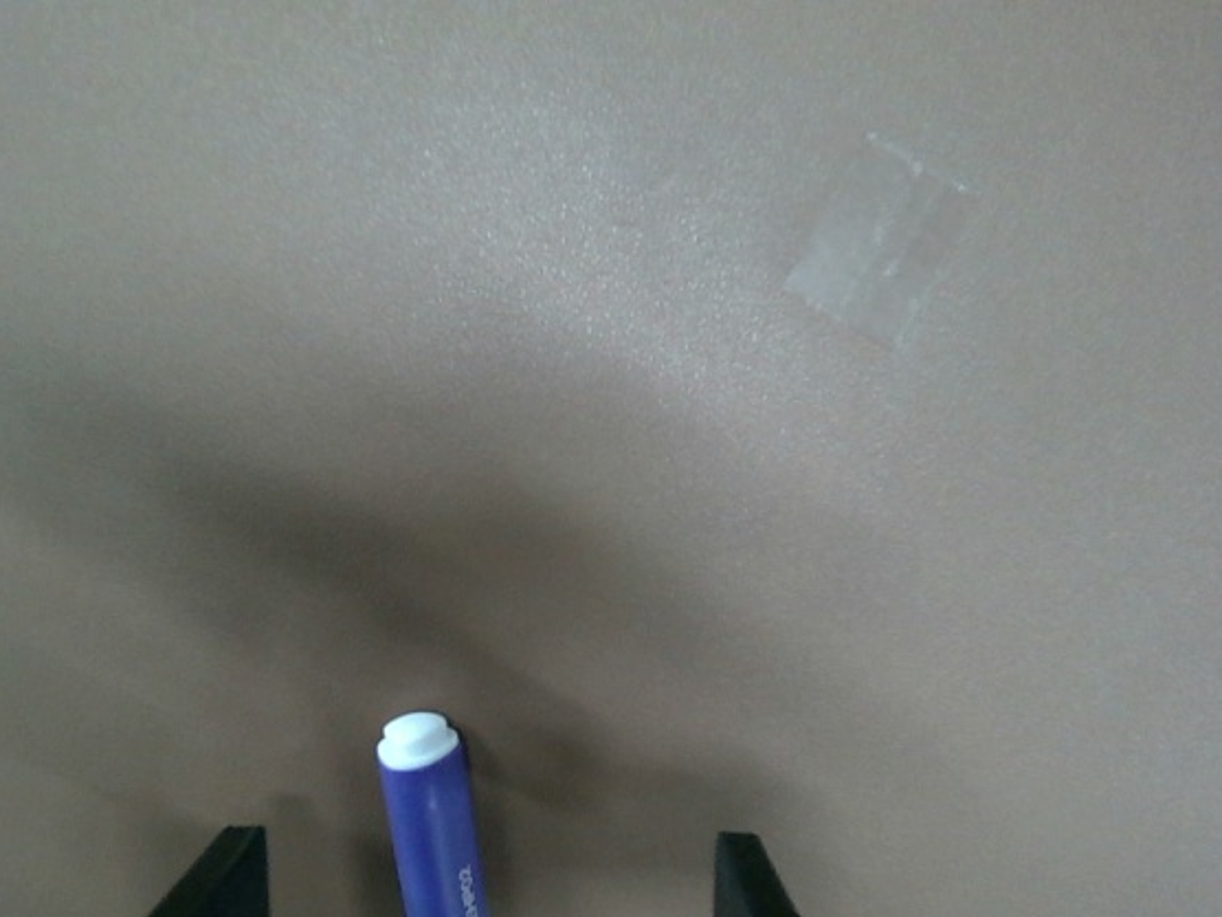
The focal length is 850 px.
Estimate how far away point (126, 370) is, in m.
0.147
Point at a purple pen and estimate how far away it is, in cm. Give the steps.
Position in the image: (418, 748)
Edges: (403, 892), (481, 880)
Apparent span = √((481 - 403)² + (892 - 880)²) = 79 px
Actual span ≈ 1.4 cm
Distance = focal length · actual span / apparent span = 850 · 1.4 / 79 = 15.1 cm
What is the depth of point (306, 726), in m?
0.161
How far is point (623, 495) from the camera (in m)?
0.152
